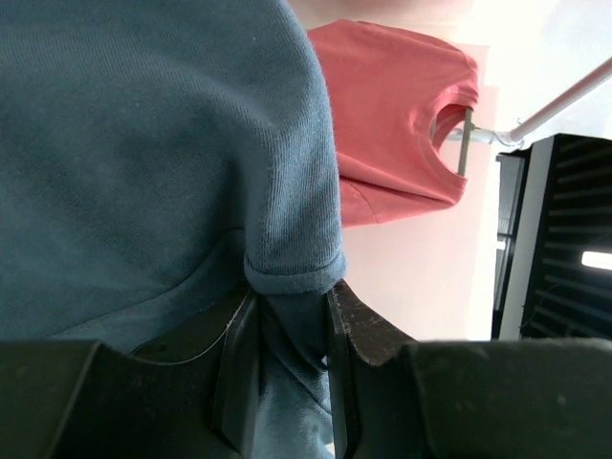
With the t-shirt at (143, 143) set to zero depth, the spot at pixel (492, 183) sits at 26 in.
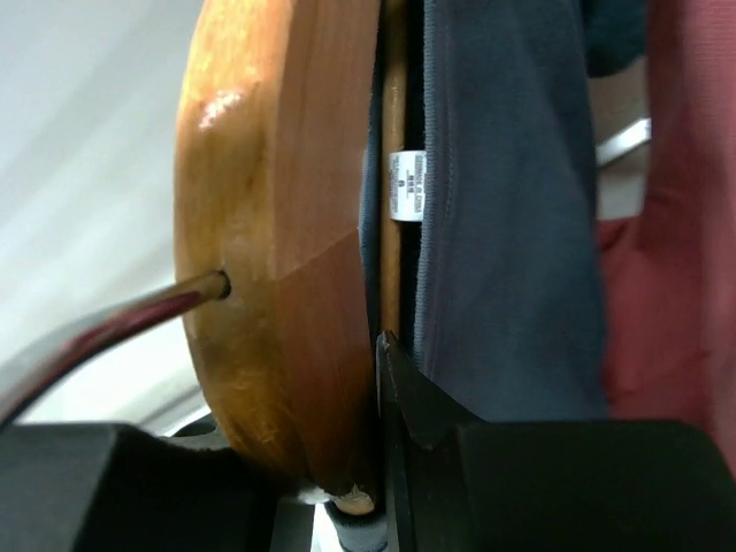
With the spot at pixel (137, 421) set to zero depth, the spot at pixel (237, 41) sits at -27 in.
